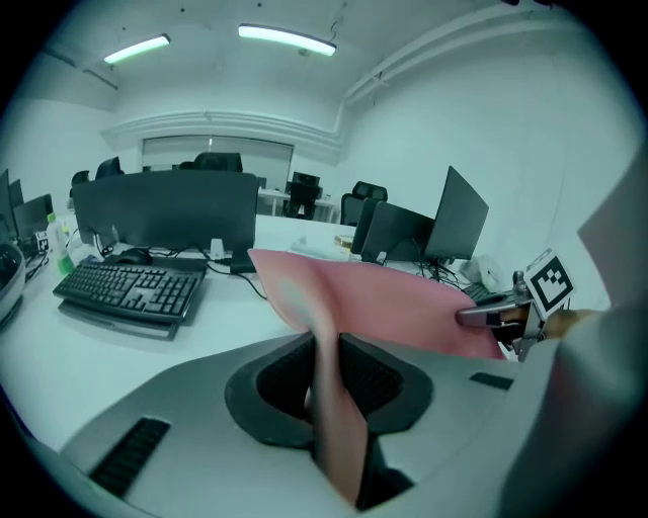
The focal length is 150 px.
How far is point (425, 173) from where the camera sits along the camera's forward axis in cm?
131.6

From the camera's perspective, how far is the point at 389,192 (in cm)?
182.7

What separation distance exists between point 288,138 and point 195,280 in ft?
11.46

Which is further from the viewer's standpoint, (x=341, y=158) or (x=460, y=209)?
(x=341, y=158)

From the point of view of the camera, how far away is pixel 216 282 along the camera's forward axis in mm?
326

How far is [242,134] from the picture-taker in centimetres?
233.7

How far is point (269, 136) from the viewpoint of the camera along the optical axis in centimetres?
250.0

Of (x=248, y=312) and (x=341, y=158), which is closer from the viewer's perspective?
(x=248, y=312)

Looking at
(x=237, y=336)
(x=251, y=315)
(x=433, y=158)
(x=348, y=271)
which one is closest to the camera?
(x=348, y=271)

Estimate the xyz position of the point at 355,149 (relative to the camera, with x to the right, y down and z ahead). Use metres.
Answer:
(0.588, -2.086, 2.529)

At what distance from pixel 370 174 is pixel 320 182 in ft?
4.79

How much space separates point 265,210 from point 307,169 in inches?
51.31

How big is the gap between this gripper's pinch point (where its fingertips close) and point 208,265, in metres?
0.42

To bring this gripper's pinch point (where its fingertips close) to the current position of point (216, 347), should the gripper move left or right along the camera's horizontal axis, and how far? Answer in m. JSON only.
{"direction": "left", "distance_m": 0.187}

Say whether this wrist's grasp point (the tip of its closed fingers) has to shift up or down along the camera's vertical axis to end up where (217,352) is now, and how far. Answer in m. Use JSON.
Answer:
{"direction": "down", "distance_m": 0.099}

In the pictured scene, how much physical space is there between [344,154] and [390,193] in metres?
1.83

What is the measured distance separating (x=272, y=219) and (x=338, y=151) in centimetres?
310.7

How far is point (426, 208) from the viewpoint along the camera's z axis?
4.420ft

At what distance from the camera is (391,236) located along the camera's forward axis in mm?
596

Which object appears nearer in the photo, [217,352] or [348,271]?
[348,271]

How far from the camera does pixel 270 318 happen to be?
11.17 inches

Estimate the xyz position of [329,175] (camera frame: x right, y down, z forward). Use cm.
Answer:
(10.2, -191.6, 328.3)

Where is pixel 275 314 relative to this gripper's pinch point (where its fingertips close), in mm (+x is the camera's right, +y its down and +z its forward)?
(-109, 63, 186)

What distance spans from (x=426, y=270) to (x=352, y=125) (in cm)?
343.1

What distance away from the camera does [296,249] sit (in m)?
0.59

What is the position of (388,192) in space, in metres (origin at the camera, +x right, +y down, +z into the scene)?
(0.834, -0.864, 1.842)

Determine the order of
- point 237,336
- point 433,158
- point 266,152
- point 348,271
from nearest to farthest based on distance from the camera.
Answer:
1. point 348,271
2. point 237,336
3. point 433,158
4. point 266,152
